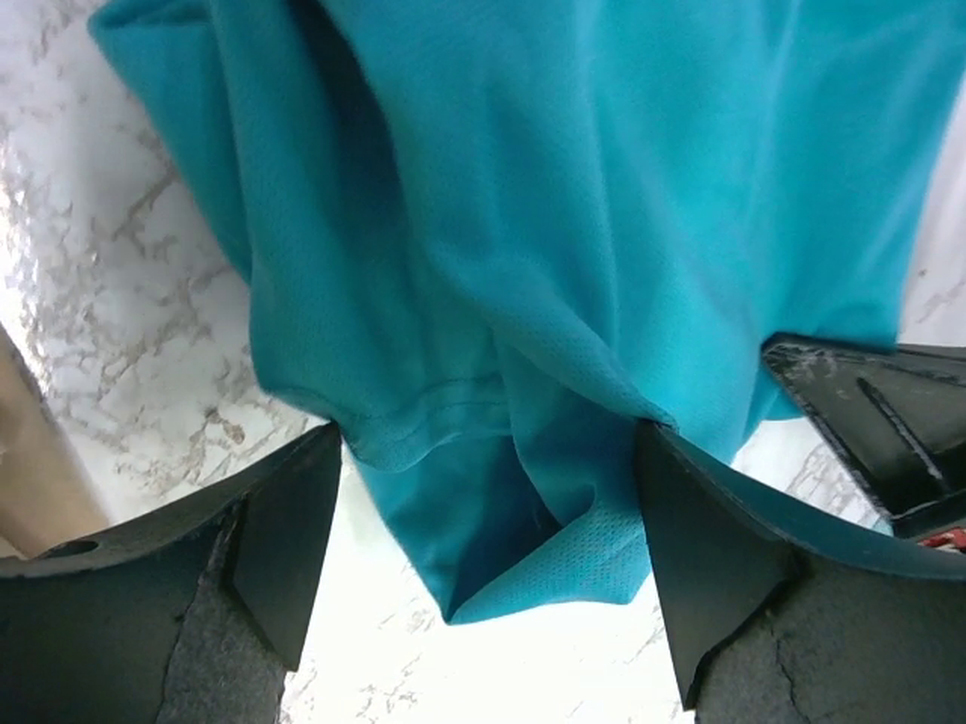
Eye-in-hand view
**Question:** How far ahead of the fingertips, in the direction they point, is the teal t-shirt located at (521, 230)?
**Answer:** 1.5 centimetres.

**Question:** does the gripper's pointing line pass within 3.3 centimetres of the teal t-shirt
Return a boolean.
**Answer:** False

